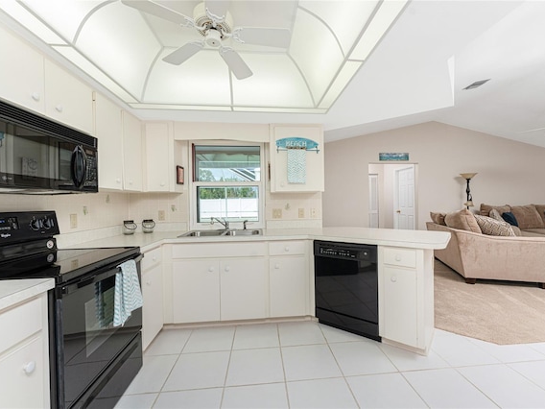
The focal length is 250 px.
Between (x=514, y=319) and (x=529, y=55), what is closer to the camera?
(x=514, y=319)

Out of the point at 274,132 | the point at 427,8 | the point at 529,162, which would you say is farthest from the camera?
the point at 529,162

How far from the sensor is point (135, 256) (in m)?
1.80

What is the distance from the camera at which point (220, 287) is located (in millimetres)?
2408

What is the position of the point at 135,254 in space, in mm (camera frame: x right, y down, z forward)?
(-944, 350, 1799)

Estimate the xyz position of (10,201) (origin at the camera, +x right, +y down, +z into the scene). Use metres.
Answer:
(-1.56, -0.02, 1.58)

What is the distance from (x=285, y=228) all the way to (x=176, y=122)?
5.54ft

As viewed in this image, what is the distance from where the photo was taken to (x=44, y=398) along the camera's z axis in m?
1.09

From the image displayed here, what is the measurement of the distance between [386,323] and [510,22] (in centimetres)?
311

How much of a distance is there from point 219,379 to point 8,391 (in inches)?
43.9

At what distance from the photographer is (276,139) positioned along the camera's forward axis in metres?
2.84

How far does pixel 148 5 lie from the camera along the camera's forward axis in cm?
132

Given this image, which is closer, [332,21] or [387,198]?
[332,21]

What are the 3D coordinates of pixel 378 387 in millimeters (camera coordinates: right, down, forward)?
(680, 1168, 1586)

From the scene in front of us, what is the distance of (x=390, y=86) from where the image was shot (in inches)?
109

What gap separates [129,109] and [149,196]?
0.95m

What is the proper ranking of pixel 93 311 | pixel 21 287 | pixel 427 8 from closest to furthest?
pixel 21 287
pixel 93 311
pixel 427 8

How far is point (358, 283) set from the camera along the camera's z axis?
214cm

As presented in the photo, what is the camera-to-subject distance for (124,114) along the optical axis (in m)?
2.34

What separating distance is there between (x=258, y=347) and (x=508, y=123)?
6347mm

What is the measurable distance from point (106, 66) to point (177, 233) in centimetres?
159

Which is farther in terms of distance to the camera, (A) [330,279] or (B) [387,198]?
(B) [387,198]

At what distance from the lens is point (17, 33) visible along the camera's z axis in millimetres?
1380
